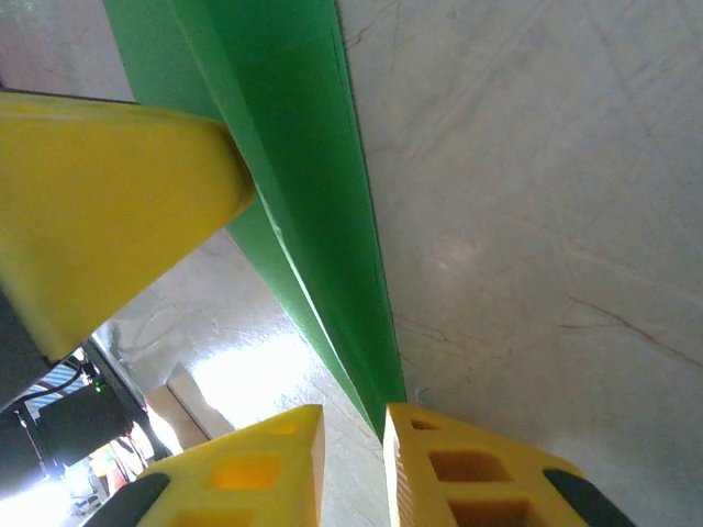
> How far does the camera sit from the point at (x=605, y=97) in centimeters? A rough figure will do. Reply in plain English.
It's 5 centimetres away.
> Guess how far the point at (x=214, y=147) is from the lens. (Unit: centimeters) A rough figure will do. Reply in plain English.
Maybe 7 centimetres.
> Under 10 centimetres from the camera, the point at (x=448, y=240)? Return a boolean.
True
> In this photo, does the point at (x=547, y=256) lie less than 5 centimetres from the point the shot was taken from? Return a boolean.
False
